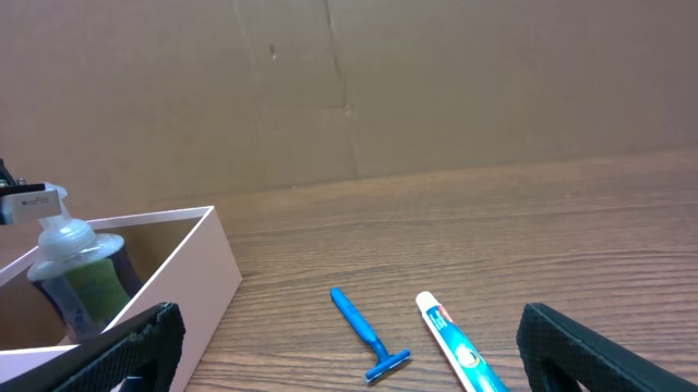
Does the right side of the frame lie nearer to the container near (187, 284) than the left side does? no
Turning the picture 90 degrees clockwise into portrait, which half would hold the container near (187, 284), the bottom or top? top
